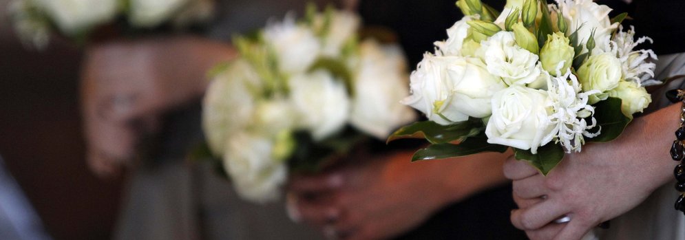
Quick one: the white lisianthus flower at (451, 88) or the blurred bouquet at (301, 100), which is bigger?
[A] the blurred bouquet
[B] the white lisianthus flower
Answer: A
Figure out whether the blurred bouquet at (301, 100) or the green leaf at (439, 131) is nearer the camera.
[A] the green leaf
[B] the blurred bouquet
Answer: A
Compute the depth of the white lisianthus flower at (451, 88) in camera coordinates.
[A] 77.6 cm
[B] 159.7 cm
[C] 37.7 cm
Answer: A
